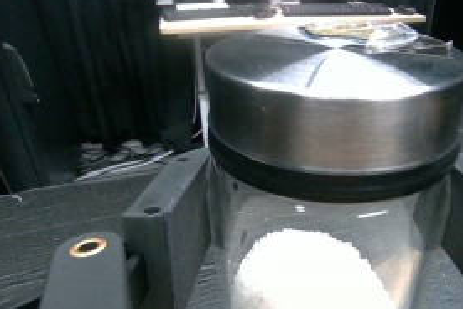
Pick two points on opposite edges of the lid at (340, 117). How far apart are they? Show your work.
Real size ≈ 4.9 cm
Edge pixels: (211, 100), (458, 134)
Size in the image = √((458 − 211)² + (134 − 100)²) = 249 px
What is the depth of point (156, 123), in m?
2.042
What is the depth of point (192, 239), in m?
0.083
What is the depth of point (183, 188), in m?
0.079
